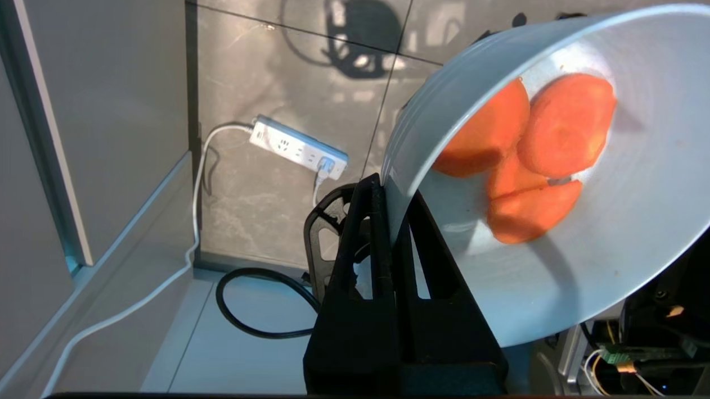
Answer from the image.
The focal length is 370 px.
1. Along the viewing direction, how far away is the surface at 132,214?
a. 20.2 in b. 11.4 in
a
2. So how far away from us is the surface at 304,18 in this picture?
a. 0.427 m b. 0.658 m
b
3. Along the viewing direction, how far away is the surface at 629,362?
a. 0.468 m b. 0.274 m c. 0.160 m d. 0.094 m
a
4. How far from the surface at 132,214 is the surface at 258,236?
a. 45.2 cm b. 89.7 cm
a
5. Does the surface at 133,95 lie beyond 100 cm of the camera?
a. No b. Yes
a
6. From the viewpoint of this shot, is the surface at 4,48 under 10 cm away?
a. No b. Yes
a
